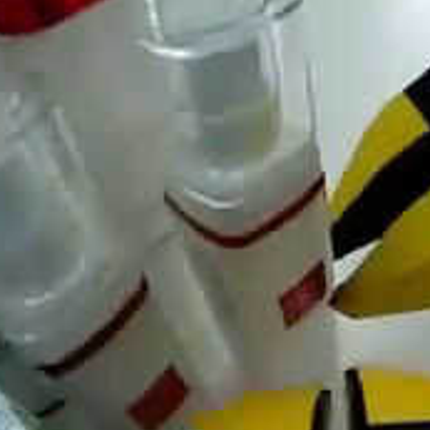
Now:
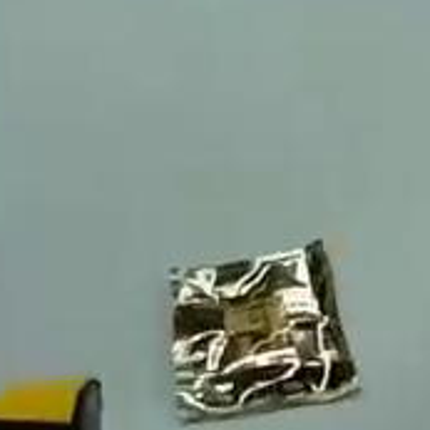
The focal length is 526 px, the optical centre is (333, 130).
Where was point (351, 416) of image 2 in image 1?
out of view
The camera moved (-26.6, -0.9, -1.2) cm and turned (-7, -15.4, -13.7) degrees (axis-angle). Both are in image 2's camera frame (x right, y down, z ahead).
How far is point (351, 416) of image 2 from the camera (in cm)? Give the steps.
Match in image 1: out of view, so can't triangulate
Depth ~ 15.7 cm
